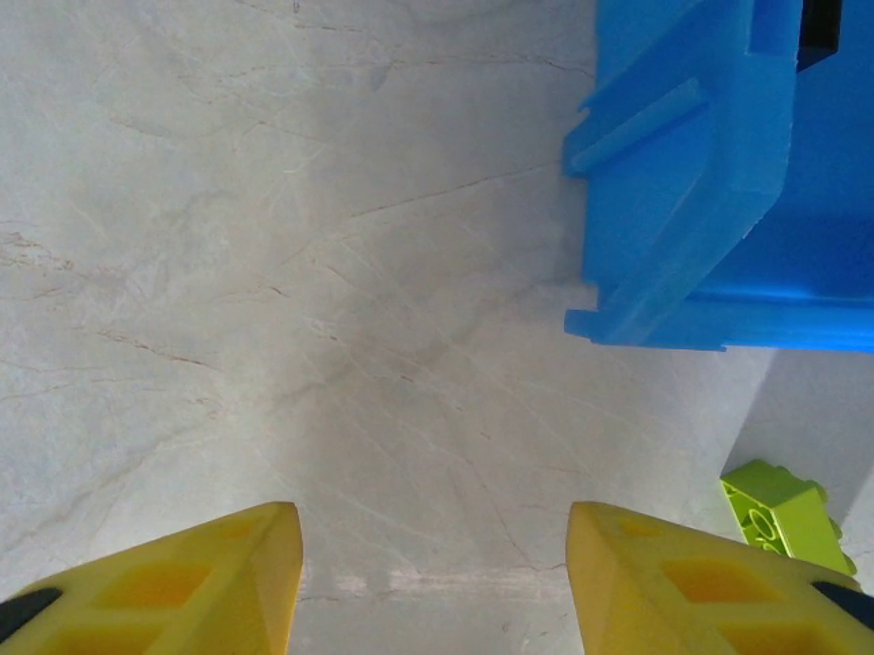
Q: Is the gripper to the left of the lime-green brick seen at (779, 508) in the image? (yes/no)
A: yes
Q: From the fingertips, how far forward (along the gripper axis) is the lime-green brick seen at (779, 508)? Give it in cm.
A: 7.7
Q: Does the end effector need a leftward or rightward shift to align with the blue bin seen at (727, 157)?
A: right
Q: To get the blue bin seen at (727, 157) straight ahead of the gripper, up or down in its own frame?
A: up
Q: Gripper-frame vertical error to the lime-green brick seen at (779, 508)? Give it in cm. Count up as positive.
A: -7.1
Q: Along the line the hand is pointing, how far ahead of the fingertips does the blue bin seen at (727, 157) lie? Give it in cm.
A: 4.7
